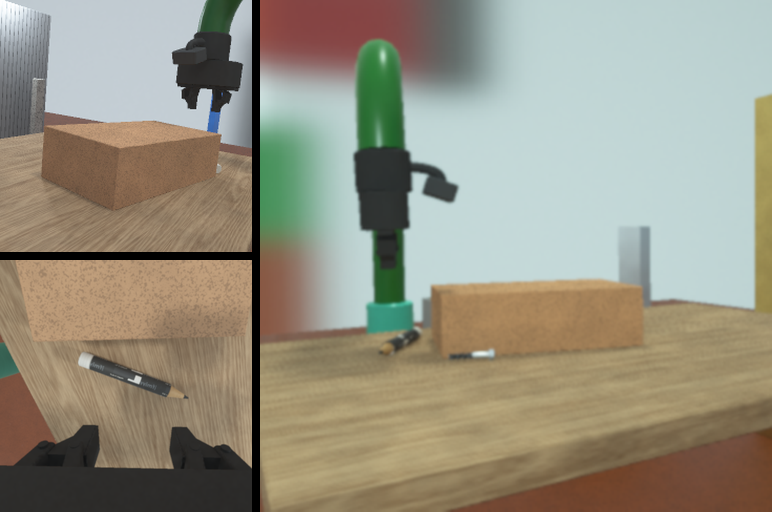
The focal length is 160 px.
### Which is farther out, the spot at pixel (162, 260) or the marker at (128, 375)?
The marker at (128, 375) is the more distant one.

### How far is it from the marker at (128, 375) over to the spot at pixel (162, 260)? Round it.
Estimated: 11 cm.

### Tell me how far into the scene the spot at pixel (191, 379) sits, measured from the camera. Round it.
Approximately 19 cm.

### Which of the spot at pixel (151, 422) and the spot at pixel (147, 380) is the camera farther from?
The spot at pixel (151, 422) is more distant.

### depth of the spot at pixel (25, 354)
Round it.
It's about 20 cm away.

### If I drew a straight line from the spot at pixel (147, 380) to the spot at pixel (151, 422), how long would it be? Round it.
The distance is about 7 cm.

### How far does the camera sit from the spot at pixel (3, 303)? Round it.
It's roughly 19 cm from the lens.

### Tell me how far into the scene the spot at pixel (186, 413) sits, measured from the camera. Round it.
Its depth is about 21 cm.

